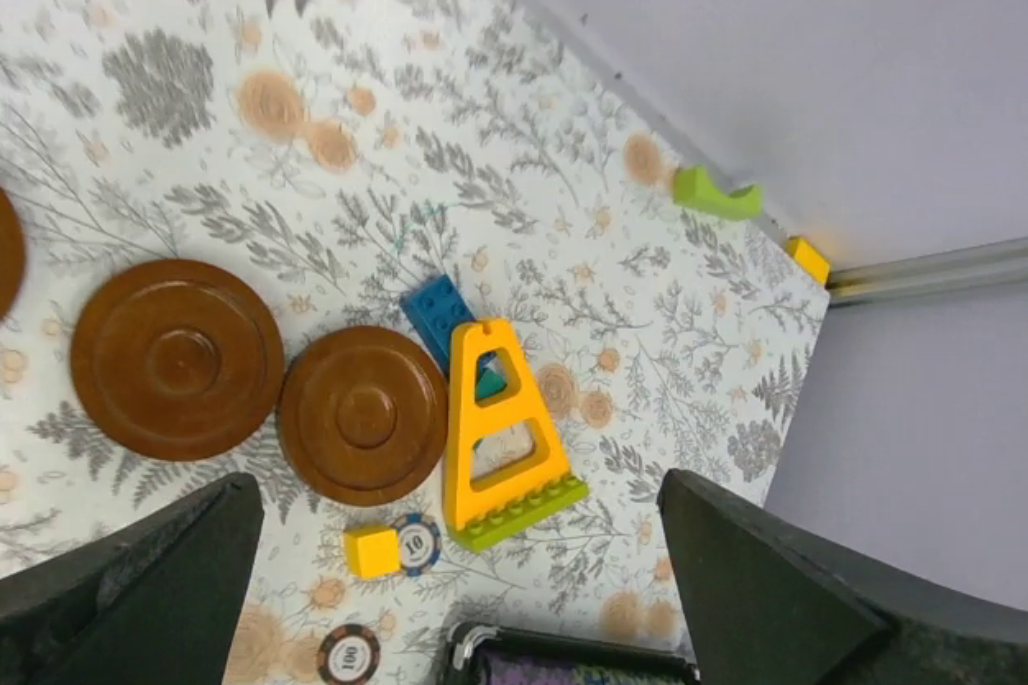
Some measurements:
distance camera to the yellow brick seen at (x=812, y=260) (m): 0.668
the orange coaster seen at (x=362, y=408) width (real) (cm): 10.5
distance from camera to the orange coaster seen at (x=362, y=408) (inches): 17.1
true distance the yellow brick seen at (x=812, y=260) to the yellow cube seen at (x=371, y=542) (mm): 506
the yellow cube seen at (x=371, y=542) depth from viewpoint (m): 0.415
